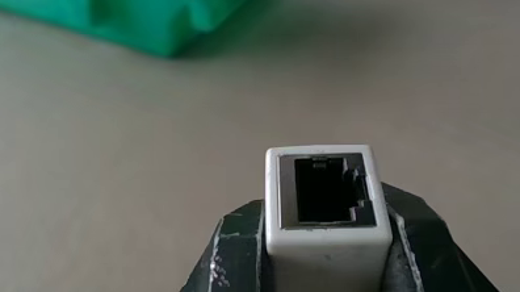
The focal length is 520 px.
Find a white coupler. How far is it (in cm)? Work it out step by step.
Location: (326, 241)
Edges: (268, 253), (386, 253)
Size in pixels = 386 - 268 = 118 px
Physical size ~ 1.7 cm
Depth = focal length * physical size / size in pixels = 520 * 1.7 / 118 = 7.5 cm
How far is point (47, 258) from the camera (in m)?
0.137
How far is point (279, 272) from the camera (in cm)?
7.5
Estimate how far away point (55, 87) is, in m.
0.196
